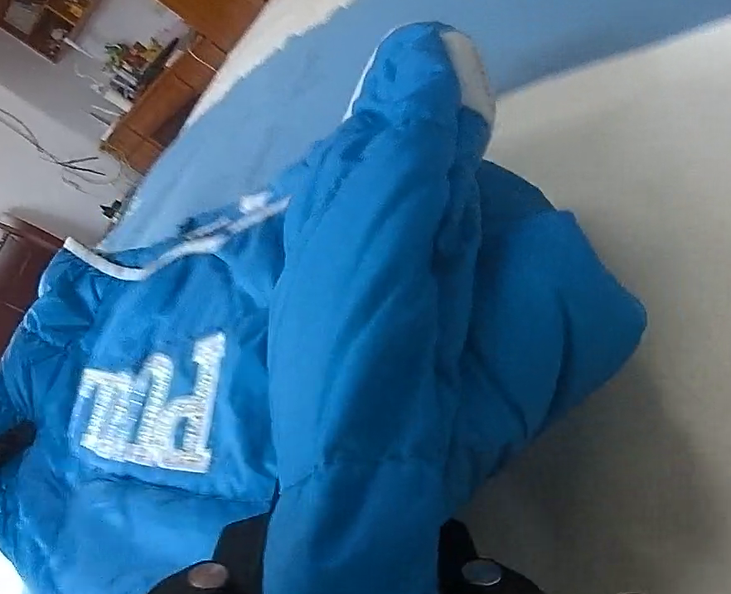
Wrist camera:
### How much distance separates the camera from the spot at pixel x=319, y=555?
(A) 7.1 centimeters
(B) 1.6 centimeters
(C) 4.3 centimeters
(D) 2.6 centimeters
(A) 7.1 centimeters

### Depth ordering question: the spot at pixel x=137, y=241 in front of the spot at pixel x=376, y=265 relative to the camera?
(A) Yes
(B) No
(B) No

### Compare the depth of the spot at pixel x=100, y=79 and the spot at pixel x=574, y=203. Which is farther?
(A) the spot at pixel x=100, y=79
(B) the spot at pixel x=574, y=203
(A) the spot at pixel x=100, y=79

### Farther one, the spot at pixel x=428, y=428 or the spot at pixel x=95, y=54?
(A) the spot at pixel x=95, y=54
(B) the spot at pixel x=428, y=428
(A) the spot at pixel x=95, y=54

### How far are the spot at pixel x=137, y=241 and the spot at pixel x=376, y=265 from each other?
(A) 37.4 centimeters
(B) 55.2 centimeters
(C) 17.1 centimeters
(D) 25.3 centimeters
(B) 55.2 centimeters

